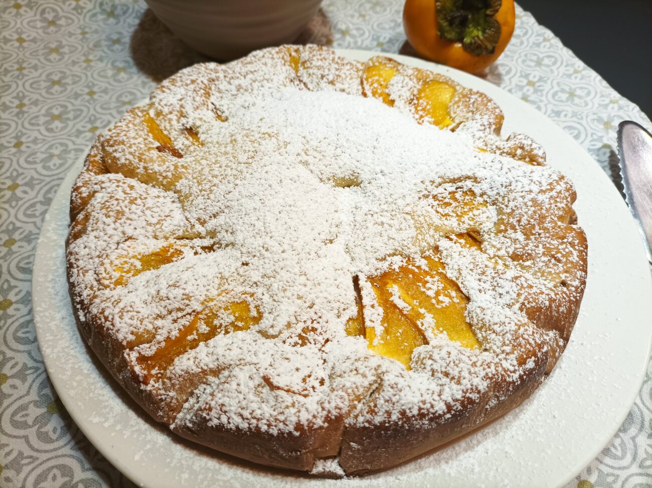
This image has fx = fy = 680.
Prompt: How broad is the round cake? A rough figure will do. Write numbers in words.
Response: Nine inches.

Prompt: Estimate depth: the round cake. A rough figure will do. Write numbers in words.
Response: Twelve inches.

